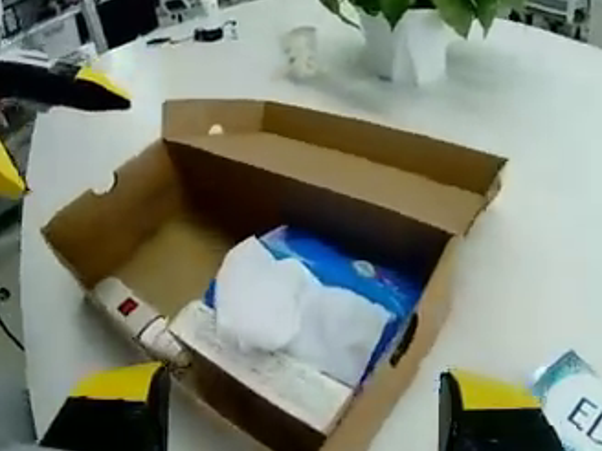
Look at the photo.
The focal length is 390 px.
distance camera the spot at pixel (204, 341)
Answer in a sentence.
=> The depth is 214 millimeters.
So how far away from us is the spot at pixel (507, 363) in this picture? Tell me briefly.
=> 232 millimeters.
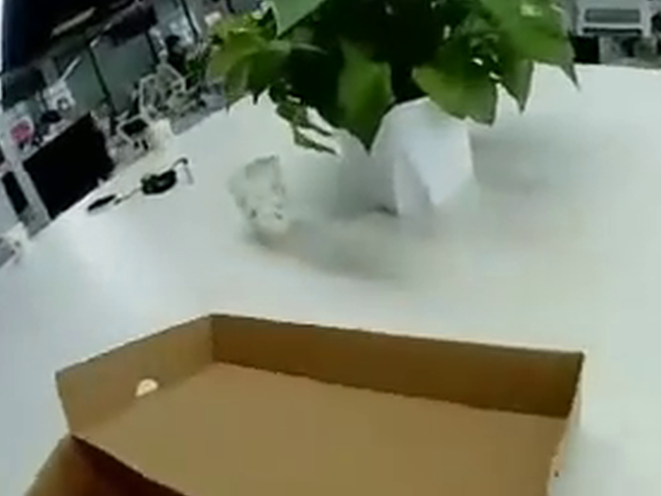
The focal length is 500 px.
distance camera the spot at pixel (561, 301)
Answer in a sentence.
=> The depth is 351 millimeters.
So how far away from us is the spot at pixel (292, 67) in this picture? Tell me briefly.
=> 469 millimeters.
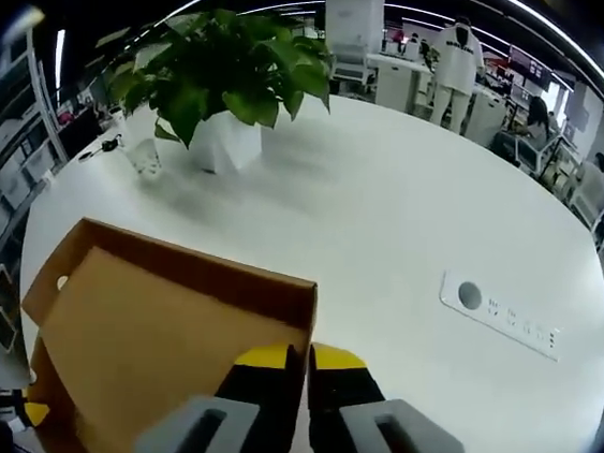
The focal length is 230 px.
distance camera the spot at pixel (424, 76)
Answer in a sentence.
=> The depth is 2157 millimeters.
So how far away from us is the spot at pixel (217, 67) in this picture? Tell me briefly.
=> 241 millimeters.
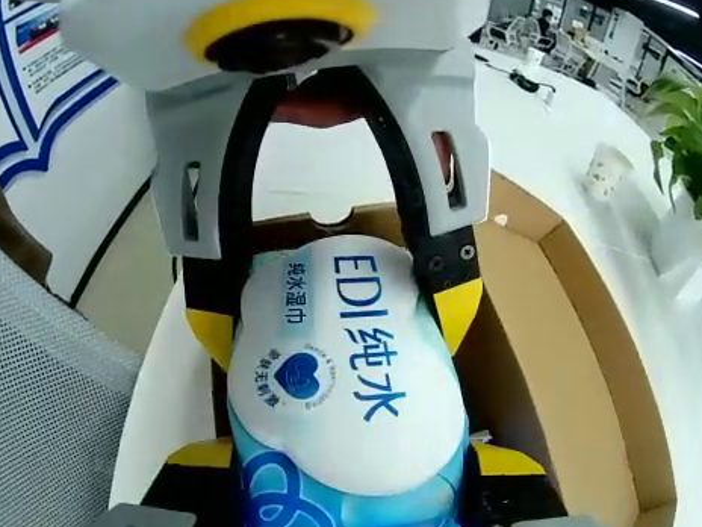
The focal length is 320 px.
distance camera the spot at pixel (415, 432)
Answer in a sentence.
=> The depth is 81 millimeters.
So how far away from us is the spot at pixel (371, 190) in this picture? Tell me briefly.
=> 364 millimeters.
